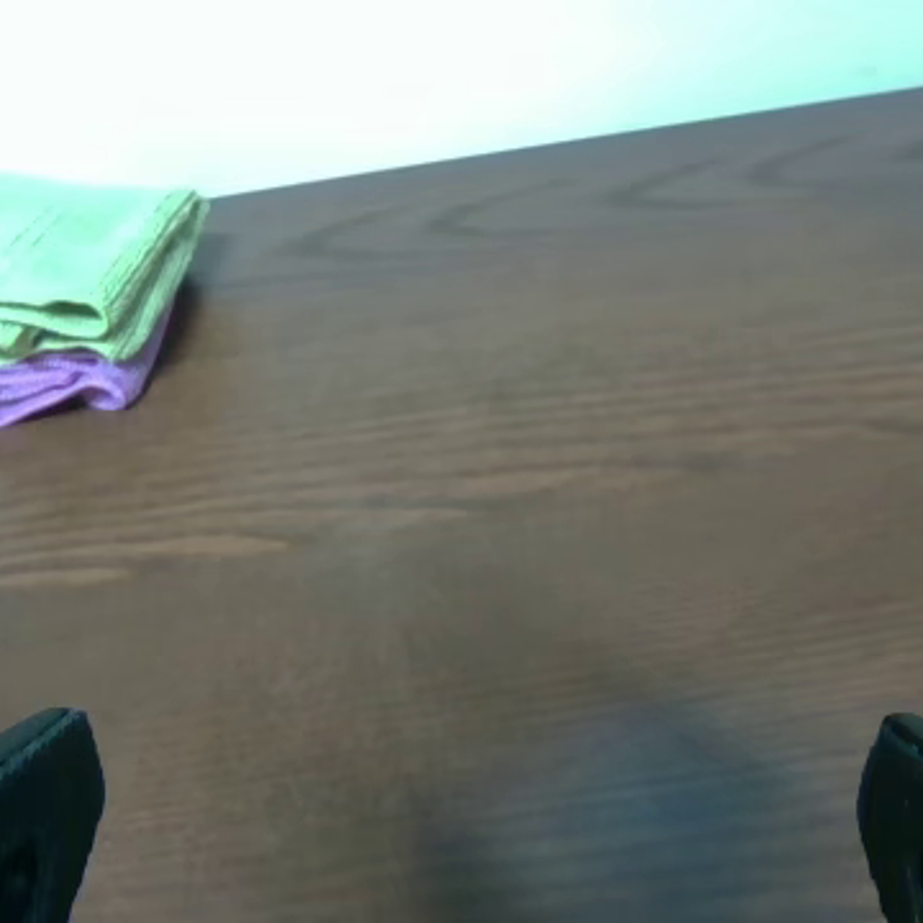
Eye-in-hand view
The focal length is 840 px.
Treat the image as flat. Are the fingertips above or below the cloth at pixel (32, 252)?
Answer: below
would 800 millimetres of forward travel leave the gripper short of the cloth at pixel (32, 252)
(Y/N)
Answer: N
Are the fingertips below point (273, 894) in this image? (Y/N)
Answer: N
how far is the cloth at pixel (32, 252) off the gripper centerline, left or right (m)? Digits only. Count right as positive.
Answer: -0.211
